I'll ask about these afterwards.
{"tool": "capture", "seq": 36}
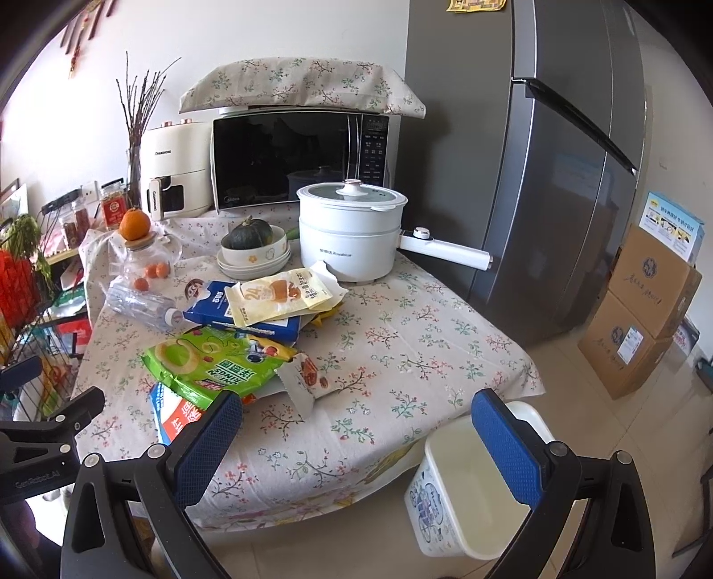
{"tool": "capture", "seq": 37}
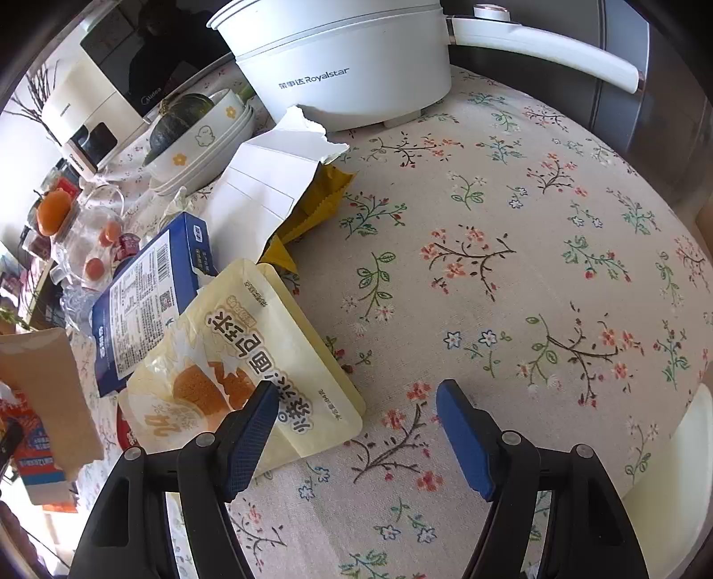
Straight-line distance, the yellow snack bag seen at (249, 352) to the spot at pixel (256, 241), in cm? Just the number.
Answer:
7.2
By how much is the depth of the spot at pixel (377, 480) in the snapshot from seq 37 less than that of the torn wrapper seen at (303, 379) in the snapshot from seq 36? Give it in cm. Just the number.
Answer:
21.0
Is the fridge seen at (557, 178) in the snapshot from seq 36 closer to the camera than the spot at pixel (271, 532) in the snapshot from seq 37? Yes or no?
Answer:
no
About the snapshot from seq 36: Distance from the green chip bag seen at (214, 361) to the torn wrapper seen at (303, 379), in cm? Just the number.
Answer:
11.4
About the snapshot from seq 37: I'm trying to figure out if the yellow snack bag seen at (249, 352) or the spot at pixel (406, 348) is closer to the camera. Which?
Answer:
yellow snack bag seen at (249, 352)
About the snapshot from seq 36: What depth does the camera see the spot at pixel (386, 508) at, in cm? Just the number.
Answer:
47.3
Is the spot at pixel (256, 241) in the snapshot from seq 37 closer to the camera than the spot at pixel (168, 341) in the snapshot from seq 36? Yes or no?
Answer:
yes
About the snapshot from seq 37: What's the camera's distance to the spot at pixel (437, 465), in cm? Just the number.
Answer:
11.1
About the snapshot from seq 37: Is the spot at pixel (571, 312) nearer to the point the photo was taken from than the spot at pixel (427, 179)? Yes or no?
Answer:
yes
